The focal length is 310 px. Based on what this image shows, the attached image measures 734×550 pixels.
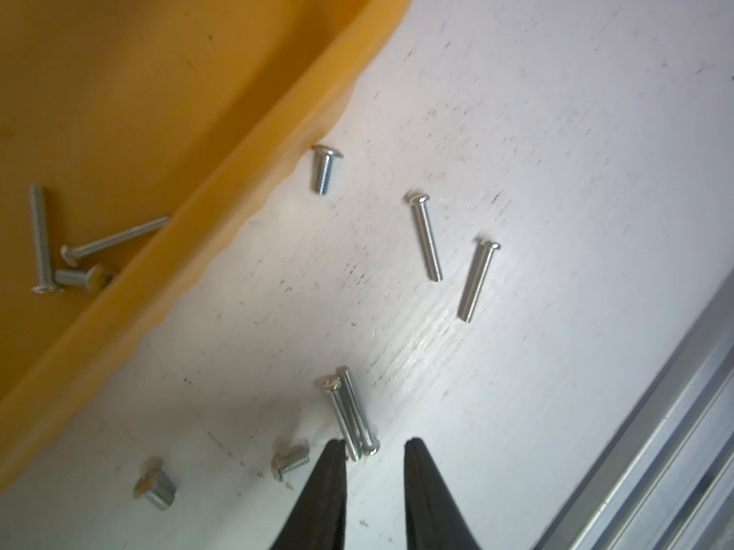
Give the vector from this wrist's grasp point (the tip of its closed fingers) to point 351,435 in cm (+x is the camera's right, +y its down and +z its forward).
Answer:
(-1.0, 1.0, 2.7)

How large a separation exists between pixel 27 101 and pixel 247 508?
0.492ft

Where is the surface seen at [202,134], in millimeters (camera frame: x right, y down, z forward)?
(-55, -44, 106)

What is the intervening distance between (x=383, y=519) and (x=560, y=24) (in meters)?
0.203

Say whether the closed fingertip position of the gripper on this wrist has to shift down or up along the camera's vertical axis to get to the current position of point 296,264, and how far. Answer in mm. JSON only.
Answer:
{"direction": "up", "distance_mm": 53}

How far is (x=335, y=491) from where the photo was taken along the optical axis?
7.4 centimetres

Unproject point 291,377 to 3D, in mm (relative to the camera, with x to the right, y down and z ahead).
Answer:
(-28, 37, 119)

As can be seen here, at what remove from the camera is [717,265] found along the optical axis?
5.47 inches

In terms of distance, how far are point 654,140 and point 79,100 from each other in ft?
0.719

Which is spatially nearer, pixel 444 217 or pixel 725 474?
pixel 444 217

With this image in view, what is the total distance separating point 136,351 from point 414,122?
12.8 cm

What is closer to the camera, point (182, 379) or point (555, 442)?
point (182, 379)

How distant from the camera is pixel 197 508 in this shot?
0.120m

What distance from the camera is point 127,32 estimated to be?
0.329 feet

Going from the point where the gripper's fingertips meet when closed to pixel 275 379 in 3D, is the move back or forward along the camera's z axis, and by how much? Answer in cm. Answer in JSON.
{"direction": "forward", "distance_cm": 2.3}

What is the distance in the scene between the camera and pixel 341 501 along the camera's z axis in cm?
8.4

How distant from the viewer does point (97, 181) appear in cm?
10.4

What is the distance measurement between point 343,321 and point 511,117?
10.1 cm

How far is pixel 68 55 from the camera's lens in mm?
99

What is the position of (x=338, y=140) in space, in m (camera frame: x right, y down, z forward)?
(-0.010, -0.047, 0.114)

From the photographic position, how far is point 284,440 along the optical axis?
121mm

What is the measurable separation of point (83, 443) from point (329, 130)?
0.446 ft

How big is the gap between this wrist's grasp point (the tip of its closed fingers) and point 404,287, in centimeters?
5.3

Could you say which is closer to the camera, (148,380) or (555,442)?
(148,380)

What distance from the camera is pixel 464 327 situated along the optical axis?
0.127 metres
